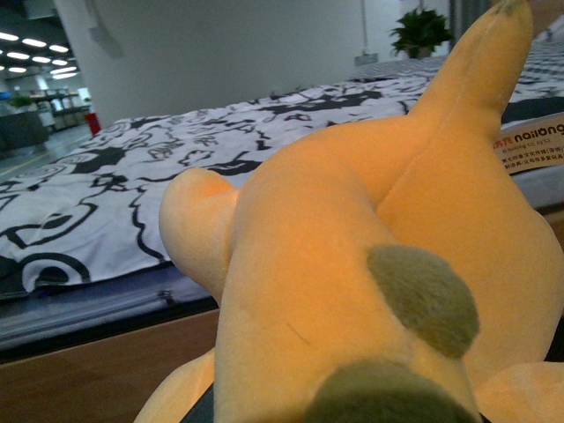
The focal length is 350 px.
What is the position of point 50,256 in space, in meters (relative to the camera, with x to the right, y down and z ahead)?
(-0.238, 0.043, 0.358)

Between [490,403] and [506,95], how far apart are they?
0.411 ft

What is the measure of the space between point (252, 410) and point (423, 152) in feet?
0.356

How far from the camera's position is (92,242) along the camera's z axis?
37.1cm

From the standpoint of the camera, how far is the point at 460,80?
5.95 inches

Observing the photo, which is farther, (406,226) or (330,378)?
(406,226)

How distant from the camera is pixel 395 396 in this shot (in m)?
0.065

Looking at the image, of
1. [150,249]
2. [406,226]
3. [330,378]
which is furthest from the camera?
[150,249]

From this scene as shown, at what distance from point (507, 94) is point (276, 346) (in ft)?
0.498

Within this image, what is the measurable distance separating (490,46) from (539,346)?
0.397 ft

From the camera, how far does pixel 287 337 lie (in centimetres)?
7.2

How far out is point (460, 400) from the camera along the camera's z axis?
0.070 meters

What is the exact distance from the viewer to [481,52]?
0.149 m

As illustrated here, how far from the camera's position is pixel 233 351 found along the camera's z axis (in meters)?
0.078

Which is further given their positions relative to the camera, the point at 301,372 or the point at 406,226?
the point at 406,226

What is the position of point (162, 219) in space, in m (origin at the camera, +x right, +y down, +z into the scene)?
(-0.053, 0.002, 0.155)

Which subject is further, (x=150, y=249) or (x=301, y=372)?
(x=150, y=249)

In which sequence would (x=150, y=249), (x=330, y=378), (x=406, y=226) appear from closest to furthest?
(x=330, y=378)
(x=406, y=226)
(x=150, y=249)

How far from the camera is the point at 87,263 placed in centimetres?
35.3

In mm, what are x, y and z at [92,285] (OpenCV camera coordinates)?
(-186, 69, 342)

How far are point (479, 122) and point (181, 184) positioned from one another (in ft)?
0.439

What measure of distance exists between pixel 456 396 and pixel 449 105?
4.74 inches

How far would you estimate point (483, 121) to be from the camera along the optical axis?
0.489 feet
